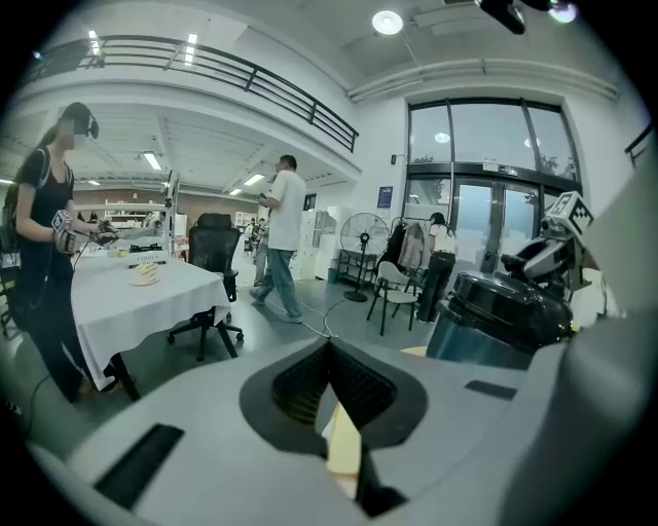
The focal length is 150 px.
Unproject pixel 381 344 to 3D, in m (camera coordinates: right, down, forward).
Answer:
(0.553, 0.833, 1.428)

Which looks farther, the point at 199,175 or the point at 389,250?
the point at 199,175

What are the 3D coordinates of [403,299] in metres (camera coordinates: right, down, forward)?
(0.847, 0.408, 1.609)

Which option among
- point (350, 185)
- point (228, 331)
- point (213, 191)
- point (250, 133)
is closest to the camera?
point (228, 331)

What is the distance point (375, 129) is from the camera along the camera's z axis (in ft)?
9.265

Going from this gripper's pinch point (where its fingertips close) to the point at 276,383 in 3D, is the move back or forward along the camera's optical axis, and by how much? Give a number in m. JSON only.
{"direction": "back", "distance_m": 0.062}

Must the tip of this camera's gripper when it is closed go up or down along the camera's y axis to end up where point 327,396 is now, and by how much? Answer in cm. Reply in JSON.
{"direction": "down", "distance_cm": 83.0}

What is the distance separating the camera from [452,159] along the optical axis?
2103 millimetres

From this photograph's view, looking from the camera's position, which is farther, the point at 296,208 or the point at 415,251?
the point at 415,251

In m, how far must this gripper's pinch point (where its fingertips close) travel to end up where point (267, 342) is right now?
1.413

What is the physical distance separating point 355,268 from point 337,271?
1.368 ft

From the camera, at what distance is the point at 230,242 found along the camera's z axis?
4.329 ft

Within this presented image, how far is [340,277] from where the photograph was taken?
11.561ft

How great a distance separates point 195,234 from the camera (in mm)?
1204

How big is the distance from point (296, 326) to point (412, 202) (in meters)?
3.030

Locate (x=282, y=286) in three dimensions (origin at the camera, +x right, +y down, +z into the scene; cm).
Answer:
(-45.1, 23.0, 150.3)

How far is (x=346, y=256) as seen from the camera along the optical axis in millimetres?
3444

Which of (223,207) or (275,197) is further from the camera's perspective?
(223,207)

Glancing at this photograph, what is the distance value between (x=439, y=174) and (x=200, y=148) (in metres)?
4.775

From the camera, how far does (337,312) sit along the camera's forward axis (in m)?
2.011

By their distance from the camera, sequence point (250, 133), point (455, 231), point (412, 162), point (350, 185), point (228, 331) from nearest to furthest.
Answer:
point (228, 331) → point (250, 133) → point (455, 231) → point (412, 162) → point (350, 185)

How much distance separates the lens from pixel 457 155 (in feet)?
6.717

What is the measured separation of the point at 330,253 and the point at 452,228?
2.418 m

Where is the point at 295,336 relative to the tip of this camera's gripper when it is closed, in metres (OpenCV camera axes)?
(-0.316, 0.657, 1.291)

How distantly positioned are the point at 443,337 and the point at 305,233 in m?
3.851

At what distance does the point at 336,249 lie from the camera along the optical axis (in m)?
3.256

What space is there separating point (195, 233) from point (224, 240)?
308 mm
